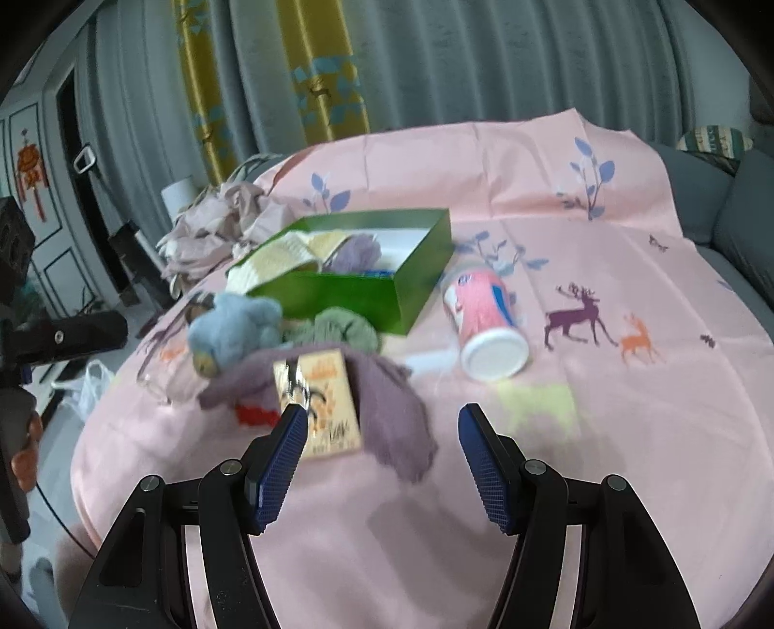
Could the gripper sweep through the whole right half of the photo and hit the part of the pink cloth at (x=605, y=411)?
Yes.
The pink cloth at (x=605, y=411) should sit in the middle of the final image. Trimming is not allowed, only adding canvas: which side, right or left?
Right.
